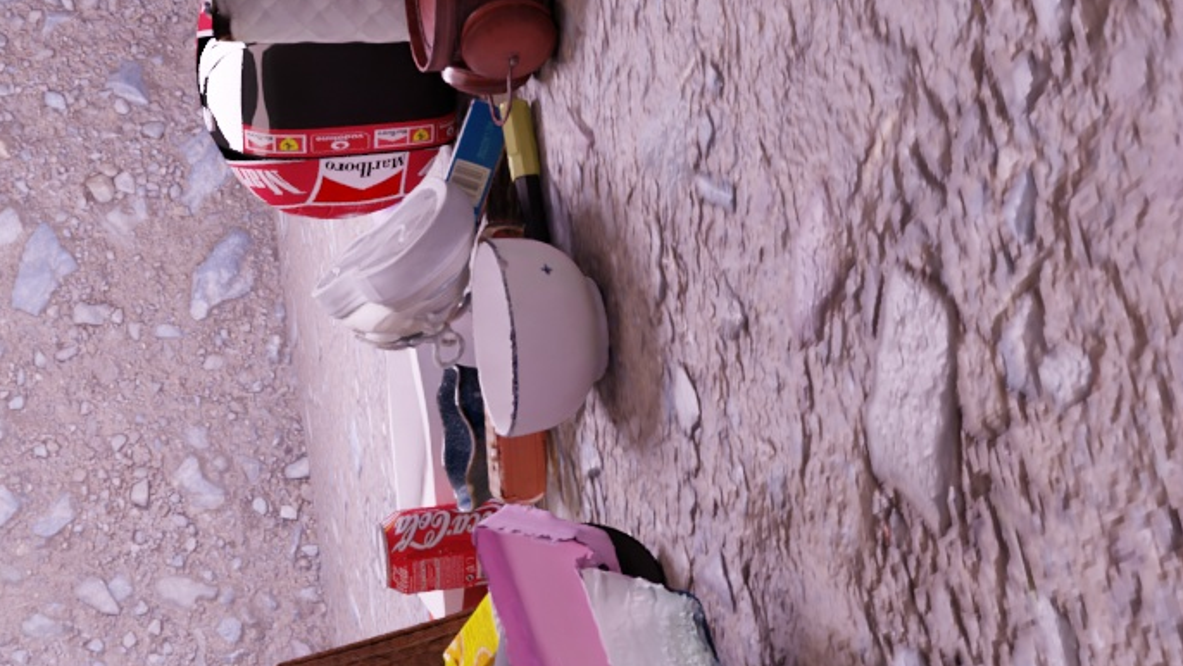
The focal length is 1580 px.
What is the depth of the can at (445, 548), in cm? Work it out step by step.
Endpoints: (386, 585), (495, 507)
Physical size ≈ 10.1 cm
Apparent size = √((495 − 386)² + (585 − 507)²) = 134 px
Distance = focal length × physical size / apparent size = 1580 × 10.1 / 134 = 119.1 cm
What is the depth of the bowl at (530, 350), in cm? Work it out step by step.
Endpoints: (525, 237), (525, 436)
Physical size ≈ 11.3 cm
Apparent size = 436 − 237 = 199 px
Distance = focal length × physical size / apparent size = 1580 × 11.3 / 199 = 89.7 cm
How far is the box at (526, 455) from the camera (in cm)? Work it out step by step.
Endpoints: (510, 224), (517, 503)
Physical size ≈ 18.4 cm
Apparent size = √((517 − 510)² + (503 − 224)²) = 279 px
Distance = focal length × physical size / apparent size = 1580 × 18.4 / 279 = 104.2 cm
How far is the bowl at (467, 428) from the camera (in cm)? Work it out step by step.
Endpoints: (457, 365), (471, 508)
Physical size ≈ 10.3 cm
Apparent size = √((471 − 457)² + (508 − 365)²) = 144 px
Distance = focal length × physical size / apparent size = 1580 × 10.3 / 144 = 113.0 cm
